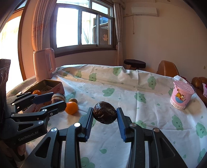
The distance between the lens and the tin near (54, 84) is 12.3 inches.
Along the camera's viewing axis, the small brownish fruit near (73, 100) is 9.0 inches out.
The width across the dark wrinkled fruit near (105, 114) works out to 1.4 inches.
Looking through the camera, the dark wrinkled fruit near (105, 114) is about 3.9 inches away.
